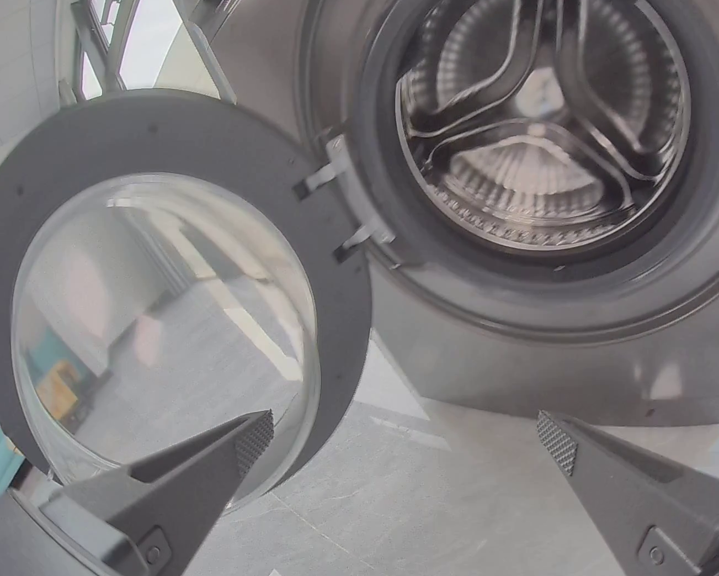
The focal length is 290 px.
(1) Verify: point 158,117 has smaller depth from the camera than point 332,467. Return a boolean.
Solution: True
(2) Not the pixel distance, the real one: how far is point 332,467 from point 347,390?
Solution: 36.3 centimetres.
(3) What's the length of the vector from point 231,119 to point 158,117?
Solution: 6.1 centimetres.
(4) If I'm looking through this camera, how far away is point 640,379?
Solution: 24.1 centimetres.
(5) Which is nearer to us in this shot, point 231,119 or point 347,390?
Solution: Point 231,119.
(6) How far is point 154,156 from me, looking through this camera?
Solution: 19.3 centimetres.
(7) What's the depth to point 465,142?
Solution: 46.4 centimetres.
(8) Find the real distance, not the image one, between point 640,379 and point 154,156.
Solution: 55.3 centimetres.
